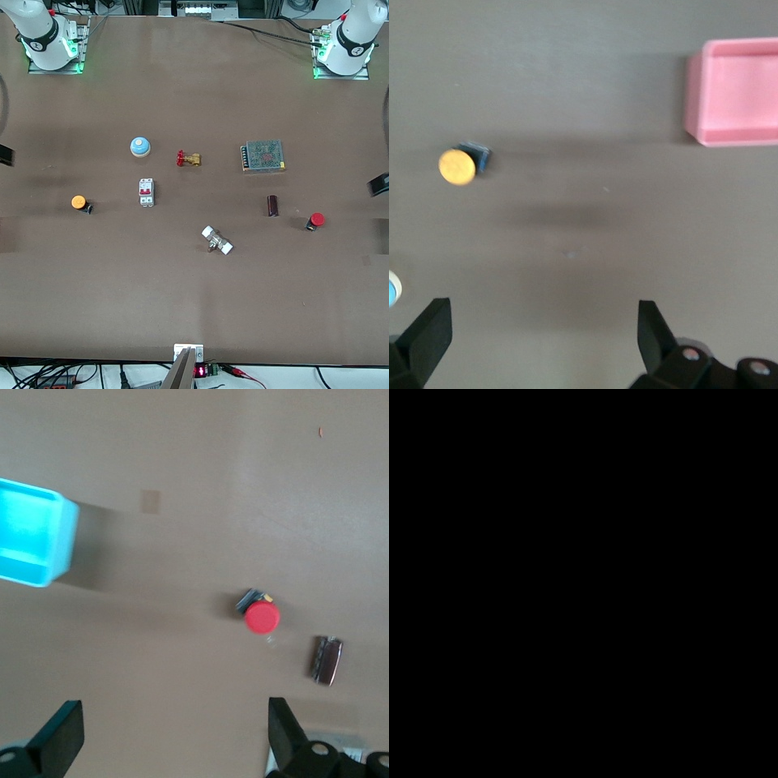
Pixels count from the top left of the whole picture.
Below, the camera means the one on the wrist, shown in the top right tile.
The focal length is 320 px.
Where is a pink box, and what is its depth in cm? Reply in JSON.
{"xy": [755, 88], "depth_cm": 40.6}
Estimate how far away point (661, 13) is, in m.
0.382
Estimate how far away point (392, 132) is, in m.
0.417
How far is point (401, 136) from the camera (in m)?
0.419
